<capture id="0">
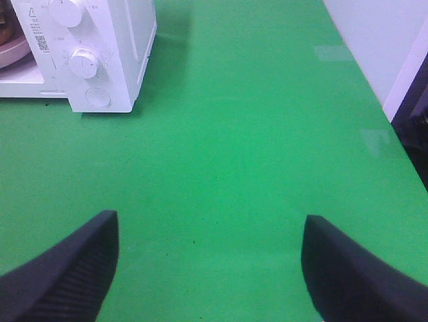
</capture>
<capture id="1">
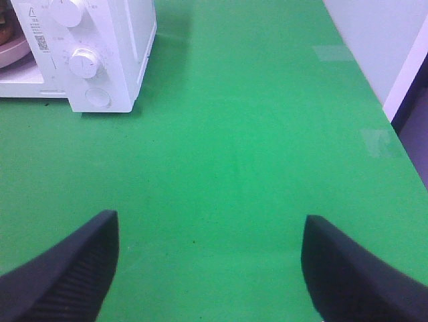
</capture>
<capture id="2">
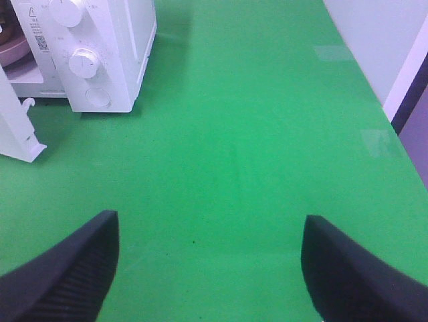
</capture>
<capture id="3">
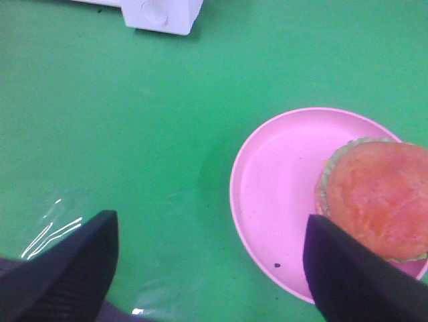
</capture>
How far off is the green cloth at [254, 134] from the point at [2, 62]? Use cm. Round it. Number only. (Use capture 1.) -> 42
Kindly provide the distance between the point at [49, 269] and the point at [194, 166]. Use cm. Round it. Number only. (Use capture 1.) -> 39
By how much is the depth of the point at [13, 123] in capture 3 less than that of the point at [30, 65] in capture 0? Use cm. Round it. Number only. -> 14
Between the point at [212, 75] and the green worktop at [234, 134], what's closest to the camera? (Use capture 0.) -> green worktop at [234, 134]
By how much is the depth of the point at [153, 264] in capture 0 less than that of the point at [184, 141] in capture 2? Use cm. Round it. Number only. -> 13
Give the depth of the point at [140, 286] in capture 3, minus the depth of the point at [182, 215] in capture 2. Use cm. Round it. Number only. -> -8
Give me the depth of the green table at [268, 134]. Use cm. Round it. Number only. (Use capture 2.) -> 51
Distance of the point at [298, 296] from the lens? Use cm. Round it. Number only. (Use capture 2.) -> 34
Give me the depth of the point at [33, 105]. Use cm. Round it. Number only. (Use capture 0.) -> 55
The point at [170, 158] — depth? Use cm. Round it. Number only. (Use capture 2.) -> 47
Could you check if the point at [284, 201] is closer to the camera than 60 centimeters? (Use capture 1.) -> Yes.
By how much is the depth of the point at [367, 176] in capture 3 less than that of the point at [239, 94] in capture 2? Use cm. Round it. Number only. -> 29
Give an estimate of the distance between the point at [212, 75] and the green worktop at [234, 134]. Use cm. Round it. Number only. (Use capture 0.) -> 16
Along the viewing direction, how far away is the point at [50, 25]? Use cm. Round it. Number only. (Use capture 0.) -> 42
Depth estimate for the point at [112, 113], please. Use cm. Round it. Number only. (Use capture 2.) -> 54
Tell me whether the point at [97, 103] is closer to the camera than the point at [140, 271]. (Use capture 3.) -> No.
